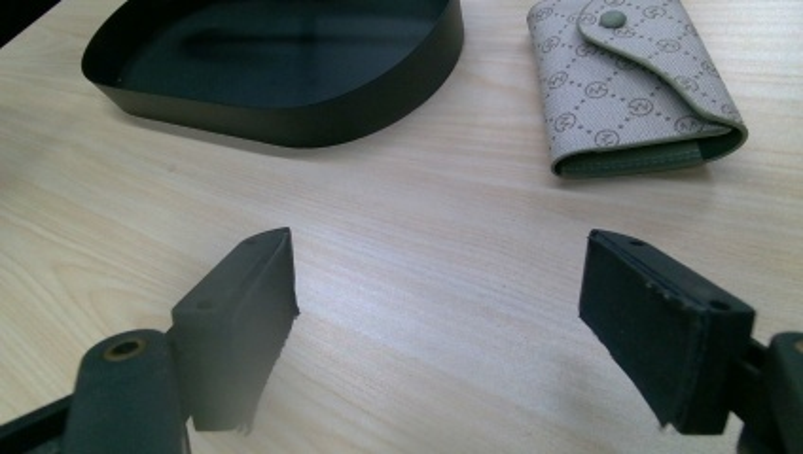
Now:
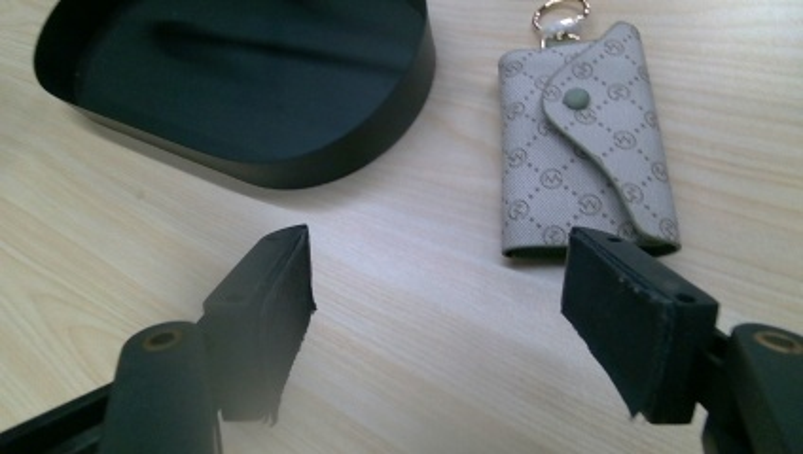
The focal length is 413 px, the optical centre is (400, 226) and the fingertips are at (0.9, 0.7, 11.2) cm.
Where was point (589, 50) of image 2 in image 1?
out of view
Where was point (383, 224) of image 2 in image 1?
[420, 164]
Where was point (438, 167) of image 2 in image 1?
[475, 112]
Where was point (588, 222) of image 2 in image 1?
[639, 123]
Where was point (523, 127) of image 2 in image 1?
[561, 55]
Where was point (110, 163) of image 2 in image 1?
[144, 146]
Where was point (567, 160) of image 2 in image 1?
[610, 73]
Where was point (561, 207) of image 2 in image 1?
[610, 112]
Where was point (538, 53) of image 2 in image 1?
out of view
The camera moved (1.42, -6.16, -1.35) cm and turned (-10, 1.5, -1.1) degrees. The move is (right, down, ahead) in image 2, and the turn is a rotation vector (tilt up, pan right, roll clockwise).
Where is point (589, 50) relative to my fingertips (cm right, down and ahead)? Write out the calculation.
In image 1: out of view, so can't triangulate
Depth ≈ 18.0 cm
Right of the camera = (x - centre x) × depth / focal length = (589 - 400) × 18.0 / 413 = 8.2 cm
Down from the camera = (y - centre y) × depth / focal length = (50 - 226) × 18.0 / 413 = -7.7 cm
From the fingertips = (right, down, depth) - fingertips = (8.2, -7.7, 18.0) - (0.9, 0.7, 11.2) = (7.3, -8.4, 6.8) cm
Between the fingers? no
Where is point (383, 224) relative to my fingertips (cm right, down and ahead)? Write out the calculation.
In image 1: (420, 164)
Lens distortion: small
Without the rotation = (420, 164) rotated by (10, -1.5, 1.1) degrees = (412, 88)
Shift in y = 88 - 224 = -136 px
Pixels from centre = 88 - 226 = -138 px
Depth = (focal length × move down - pixels from centre × move ahead) / shift = (413 × (-6.16) - (-138) × (-1.35)) / (-136) = (-2544.08 - 186.3) / (-136) = -2730.38 / (-136) = 20.1 cm
Right of the camera = (x - centre x) × depth / focal length = (383 - 400) × 20.1 / 413 = -0.8 cm
Down from the camera = (y - centre y) × depth / focal length = (224 - 226) × 20.1 / 413 = -0.1 cm
From the fingertips = (right, down, depth) - fingertips = (-0.8, -0.1, 20.1) - (0.9, 0.7, 11.2) = (-1.7, -0.8, 8.9) cm
Between the fingers? no
